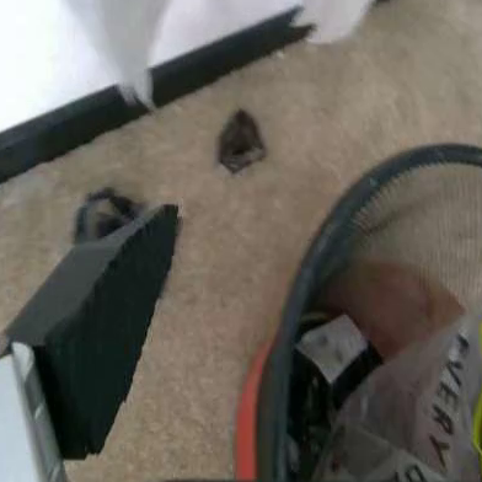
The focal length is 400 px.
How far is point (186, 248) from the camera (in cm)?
42.1
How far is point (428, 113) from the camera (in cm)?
58.2
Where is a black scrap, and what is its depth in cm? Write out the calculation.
Position in the image: (242, 148)
Endpoints: (218, 151), (258, 130)
Span in the image = √((258 − 218)² + (151 − 130)²) = 45 px
Physical span ≈ 5.3 cm
Distance from the camera = focal length × physical span ÷ span in the image = 400 × 5.3 ÷ 45 = 47.1 cm
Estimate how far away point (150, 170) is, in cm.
43.2
